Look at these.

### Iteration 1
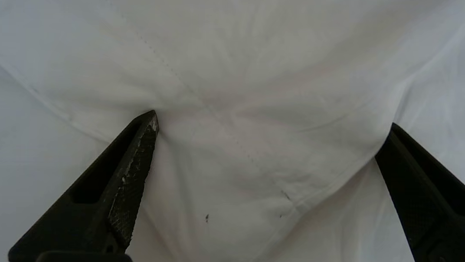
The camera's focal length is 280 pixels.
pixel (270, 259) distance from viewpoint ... 4.8 inches.
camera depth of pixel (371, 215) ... 4.8 inches.
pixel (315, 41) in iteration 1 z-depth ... 4.5 inches.

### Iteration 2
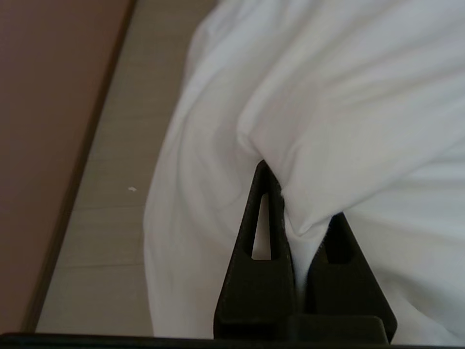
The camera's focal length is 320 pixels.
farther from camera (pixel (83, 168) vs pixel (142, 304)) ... Pixel (83, 168).
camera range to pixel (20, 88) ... 37.2 inches.

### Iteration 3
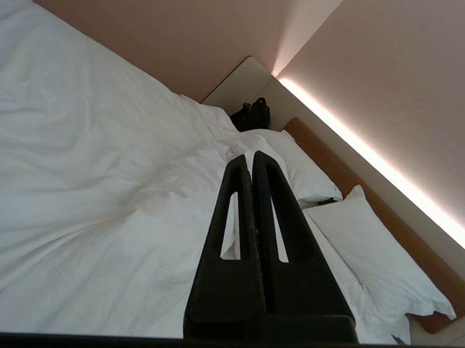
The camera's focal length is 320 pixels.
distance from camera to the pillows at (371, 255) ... 60.0 inches.
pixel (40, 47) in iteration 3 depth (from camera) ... 43.6 inches.

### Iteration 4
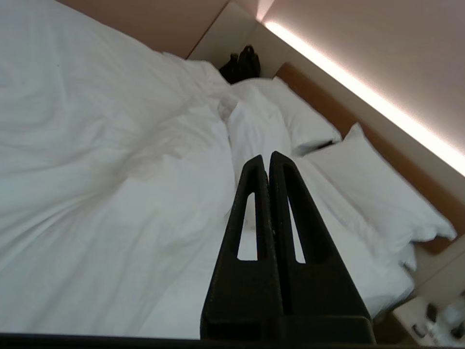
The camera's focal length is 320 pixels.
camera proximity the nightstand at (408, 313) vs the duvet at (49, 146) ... The duvet.

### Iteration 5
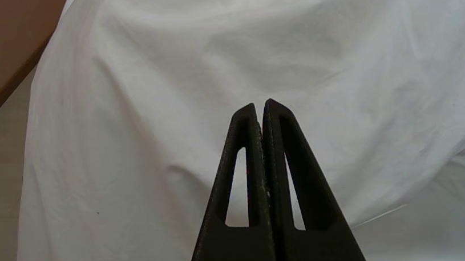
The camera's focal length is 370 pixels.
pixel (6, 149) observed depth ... 43.6 inches.
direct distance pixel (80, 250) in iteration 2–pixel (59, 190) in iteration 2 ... 8.3 inches.
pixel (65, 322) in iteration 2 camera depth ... 36.2 inches.
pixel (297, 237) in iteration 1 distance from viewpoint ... 4.8 inches.
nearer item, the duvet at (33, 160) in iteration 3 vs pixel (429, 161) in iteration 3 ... The duvet at (33, 160) in iteration 3.
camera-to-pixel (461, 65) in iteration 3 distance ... 72.4 inches.
